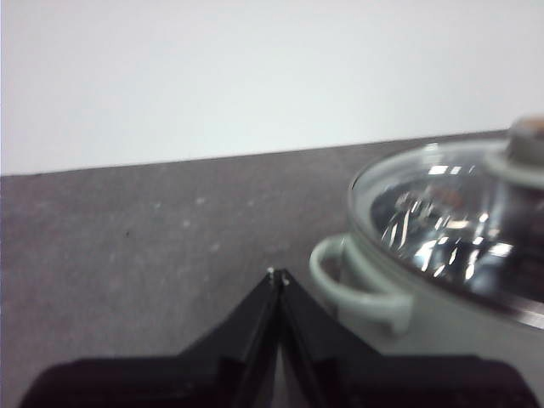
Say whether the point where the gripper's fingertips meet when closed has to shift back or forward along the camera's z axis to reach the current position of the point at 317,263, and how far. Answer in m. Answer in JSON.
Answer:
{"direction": "forward", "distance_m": 0.107}

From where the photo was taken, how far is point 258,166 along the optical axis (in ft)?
2.395

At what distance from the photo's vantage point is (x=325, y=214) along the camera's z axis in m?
0.548

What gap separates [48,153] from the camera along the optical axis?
726 mm

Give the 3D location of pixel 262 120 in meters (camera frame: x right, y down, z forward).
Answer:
(-0.032, -0.169, 0.770)

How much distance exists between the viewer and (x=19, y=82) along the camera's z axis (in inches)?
26.21

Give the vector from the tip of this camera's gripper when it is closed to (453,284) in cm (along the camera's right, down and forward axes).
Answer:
(8.5, 1.2, 5.5)

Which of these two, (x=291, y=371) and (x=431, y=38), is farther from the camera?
(x=431, y=38)

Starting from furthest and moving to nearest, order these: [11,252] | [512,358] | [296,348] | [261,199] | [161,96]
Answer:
1. [161,96]
2. [261,199]
3. [11,252]
4. [512,358]
5. [296,348]

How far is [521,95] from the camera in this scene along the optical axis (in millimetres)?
851

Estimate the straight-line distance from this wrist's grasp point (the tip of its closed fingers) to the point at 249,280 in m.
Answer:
0.297

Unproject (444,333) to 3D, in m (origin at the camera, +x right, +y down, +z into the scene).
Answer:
(0.084, 0.065, 0.197)

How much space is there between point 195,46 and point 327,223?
0.411 metres

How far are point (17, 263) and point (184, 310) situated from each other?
0.242 m

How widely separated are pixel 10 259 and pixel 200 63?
43.8cm

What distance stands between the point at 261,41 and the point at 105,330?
0.555m

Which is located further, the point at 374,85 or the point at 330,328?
the point at 374,85

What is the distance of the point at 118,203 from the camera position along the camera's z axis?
61.0 cm

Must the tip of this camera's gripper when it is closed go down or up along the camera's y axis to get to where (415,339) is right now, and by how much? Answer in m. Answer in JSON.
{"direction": "down", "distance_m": 0.047}

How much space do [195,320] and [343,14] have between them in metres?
0.608

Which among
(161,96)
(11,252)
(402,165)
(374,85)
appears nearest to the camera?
(402,165)

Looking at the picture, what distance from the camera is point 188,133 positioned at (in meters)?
0.756

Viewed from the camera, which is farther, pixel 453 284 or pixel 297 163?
pixel 297 163

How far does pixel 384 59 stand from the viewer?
761 millimetres

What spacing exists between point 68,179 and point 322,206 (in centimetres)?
47.1

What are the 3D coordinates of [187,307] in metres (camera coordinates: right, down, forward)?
(-0.091, 0.103, 0.389)

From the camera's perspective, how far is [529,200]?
0.243 metres
